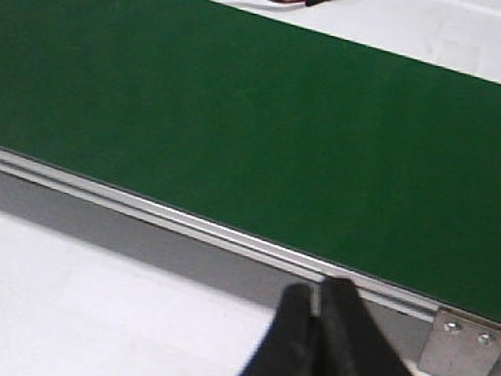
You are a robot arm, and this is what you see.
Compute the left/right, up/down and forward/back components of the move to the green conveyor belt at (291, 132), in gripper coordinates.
left 1.7 cm, down 4.9 cm, forward 24.9 cm

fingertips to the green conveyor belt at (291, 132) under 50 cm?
yes

